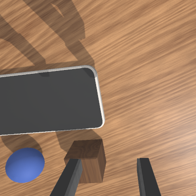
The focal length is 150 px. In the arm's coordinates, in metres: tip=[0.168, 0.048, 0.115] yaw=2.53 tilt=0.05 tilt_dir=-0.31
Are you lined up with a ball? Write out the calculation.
Ball: at (24, 165)
Spot straight below the gripper: (117, 116)
Error right in the image ≈ -0.107 m
Error up in the image ≈ -0.047 m
Image right, in the arm's axes = (cos(yaw), sin(yaw)) = (cos(2.53), sin(2.53)) = (-0.819, 0.574)
Image up, in the arm's axes = (-sin(yaw), cos(yaw)) = (-0.574, -0.819)
Move = error right * image right + error up * image up = -0.107 * (-0.819, 0.574) + (-0.047) * (-0.574, -0.819) = (0.115, -0.023) m
Target = tip + move = (0.168, 0.048) + (0.115, -0.023) = (0.283, 0.025) m
Length of the move = sqrt(0.115^2 + (-0.023)^2) = 0.117 m
Lined up (within 0.02 m)? 0.117 >= 0.02, so no
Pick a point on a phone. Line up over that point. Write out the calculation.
Phone: at (38, 101)
Spot straight below the gripper: (117, 116)
Error right in the image ≈ -0.088 m
Error up in the image ≈ 0.023 m
Image right, in the arm's axes = (cos(yaw), sin(yaw)) = (cos(2.53), sin(2.53)) = (-0.819, 0.574)
Image up, in the arm's axes = (-sin(yaw), cos(yaw)) = (-0.574, -0.819)
Move = error right * image right + error up * image up = -0.088 * (-0.819, 0.574) + 0.023 * (-0.574, -0.819) = (0.059, -0.069) m
Target = tip + move = (0.168, 0.048) + (0.059, -0.069) = (0.227, -0.021) m
Length of the move = sqrt(0.059^2 + (-0.069)^2) = 0.091 m
Lined up already (within 0.02 m)? 0.091 >= 0.02, so no
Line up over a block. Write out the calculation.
Block: at (89, 159)
Spot straight below the gripper: (117, 116)
Error right in the image ≈ -0.028 m
Error up in the image ≈ -0.035 m
Image right, in the arm's axes = (cos(yaw), sin(yaw)) = (cos(2.53), sin(2.53)) = (-0.819, 0.574)
Image up, in the arm's axes = (-sin(yaw), cos(yaw)) = (-0.574, -0.819)
Move = error right * image right + error up * image up = -0.028 * (-0.819, 0.574) + (-0.035) * (-0.574, -0.819) = (0.043, 0.013) m
Target = tip + move = (0.168, 0.048) + (0.043, 0.013) = (0.211, 0.061) m
Length of the move = sqrt(0.043^2 + 0.013^2) = 0.045 m
Lined up already (within 0.02 m)? 0.045 >= 0.02, so no
